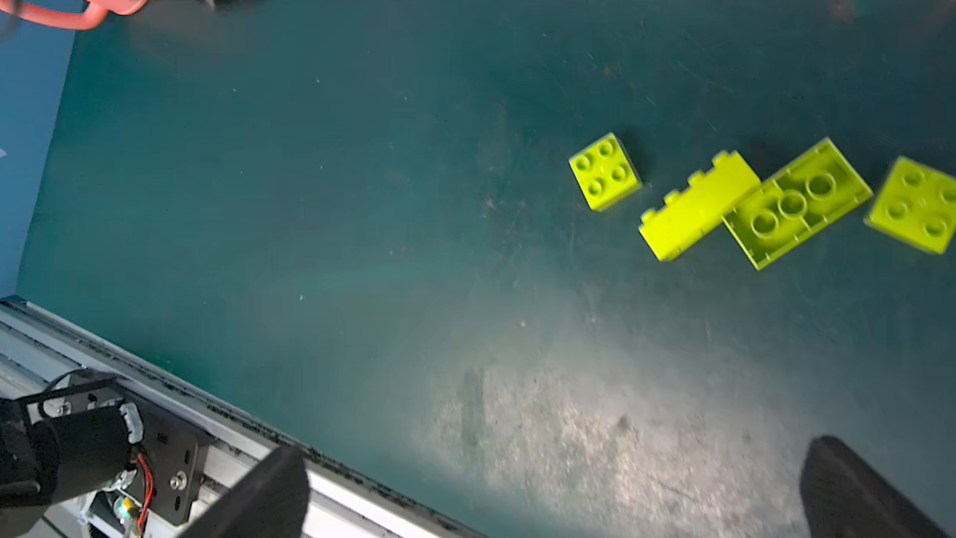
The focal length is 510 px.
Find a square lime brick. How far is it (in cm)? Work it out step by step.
Position in the image: (921, 205)
Opposite edges: (903, 240), (936, 170)
Size in the image = √((936 - 903)² + (240 - 170)²) = 77 px
Physical size ≈ 3.5 cm
Distance from the camera = focal length × physical size / size in the image = 510 × 3.5 / 77 = 23.2 cm
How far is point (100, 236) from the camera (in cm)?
52.0
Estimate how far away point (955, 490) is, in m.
0.24
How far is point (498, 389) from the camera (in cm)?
33.2
